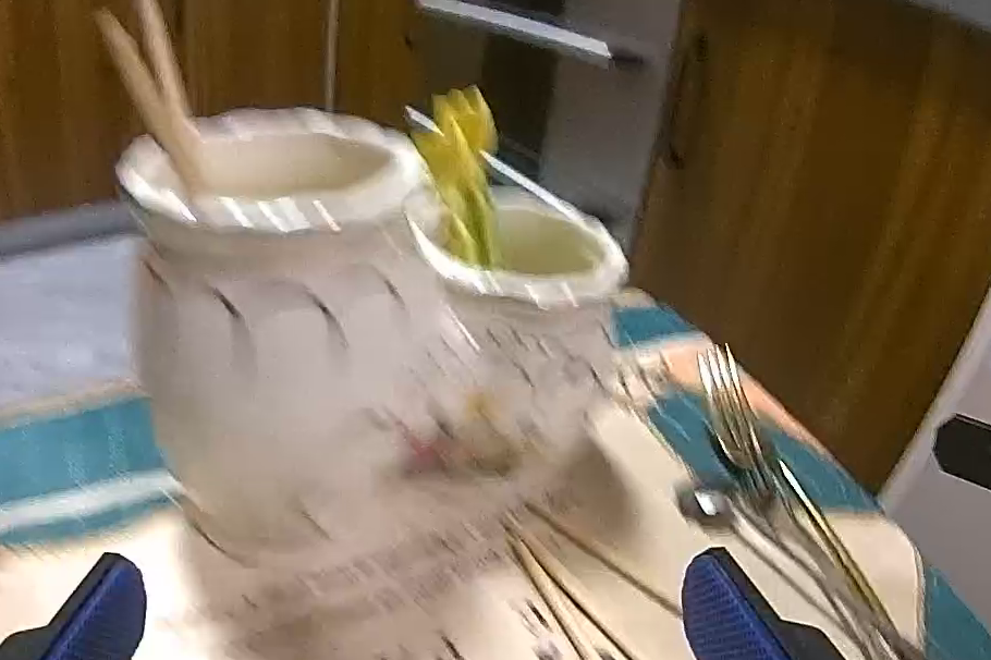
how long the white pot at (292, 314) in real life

Approx. 13.9 cm.

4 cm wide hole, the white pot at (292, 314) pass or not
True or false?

False.

